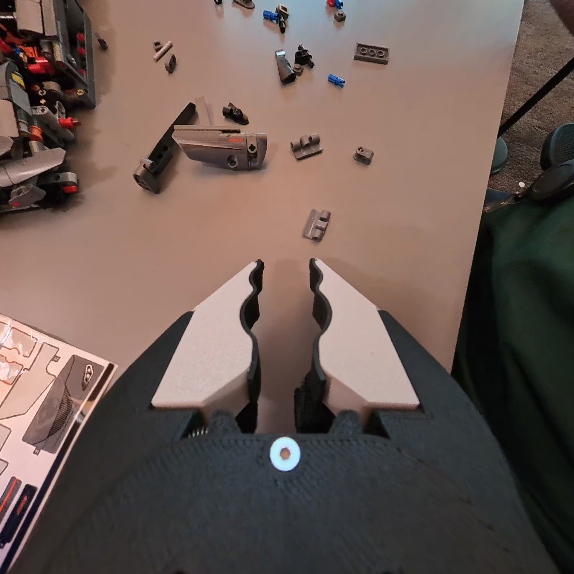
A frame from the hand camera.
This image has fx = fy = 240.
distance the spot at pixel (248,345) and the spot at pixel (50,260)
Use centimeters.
Just about 19.8 cm.
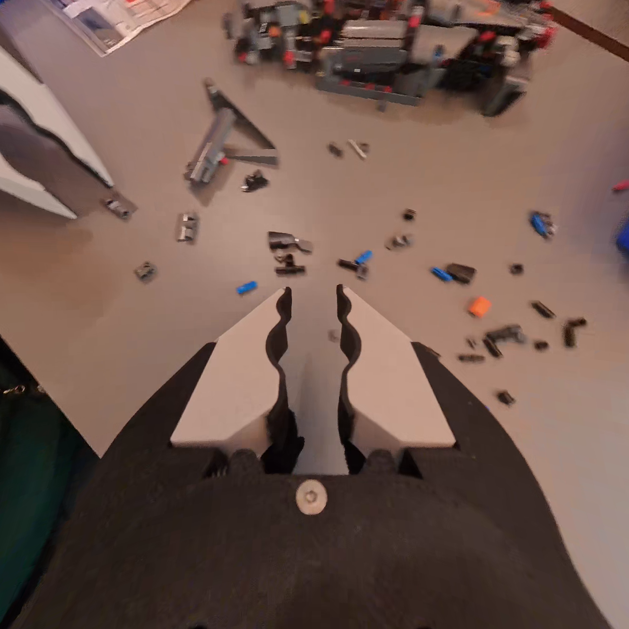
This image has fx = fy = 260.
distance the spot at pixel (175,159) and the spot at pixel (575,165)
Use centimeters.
Just about 36.0 cm.
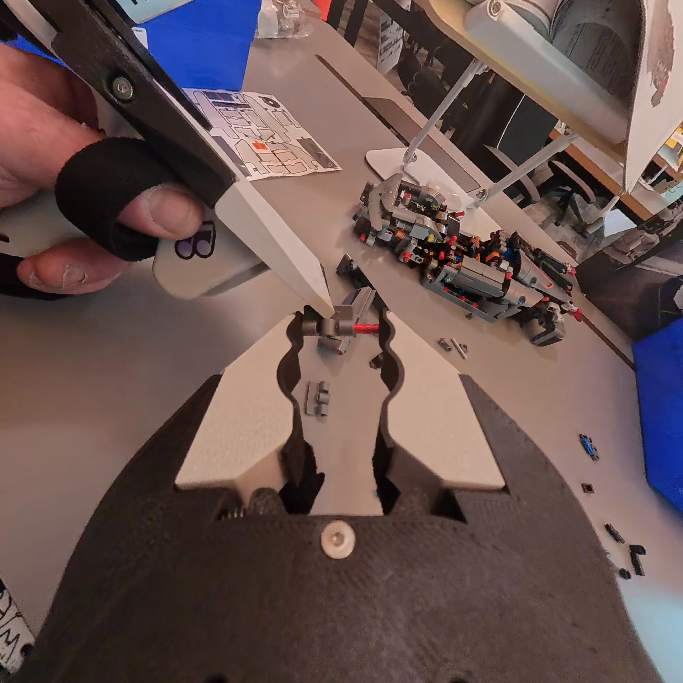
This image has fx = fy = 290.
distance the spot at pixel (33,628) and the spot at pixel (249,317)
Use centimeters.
Just about 17.2 cm.
